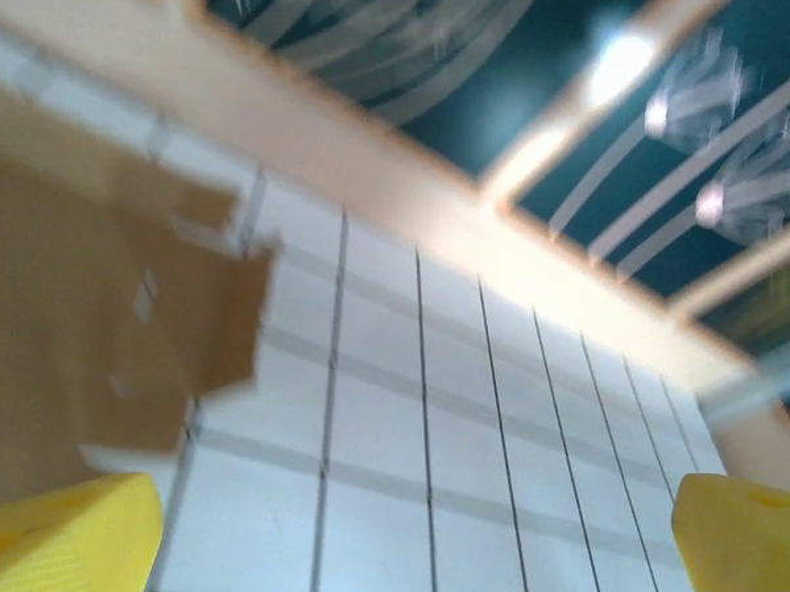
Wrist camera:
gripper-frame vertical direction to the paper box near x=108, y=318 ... Down
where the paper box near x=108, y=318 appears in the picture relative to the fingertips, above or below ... Above
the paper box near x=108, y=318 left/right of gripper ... Left
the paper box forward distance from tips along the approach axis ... 245 millimeters
